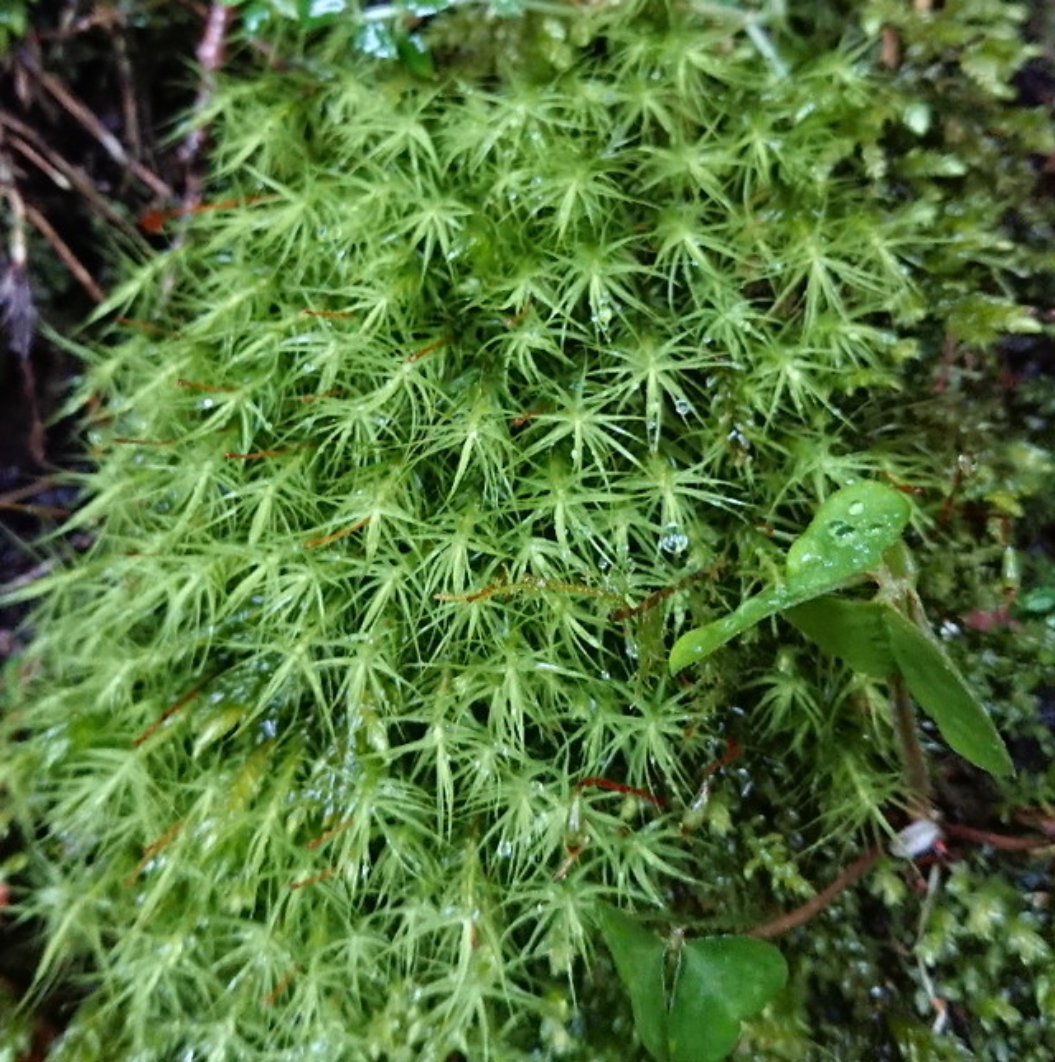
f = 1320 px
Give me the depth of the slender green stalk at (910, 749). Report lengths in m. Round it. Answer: 0.12
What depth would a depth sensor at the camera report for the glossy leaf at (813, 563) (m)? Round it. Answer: 0.11
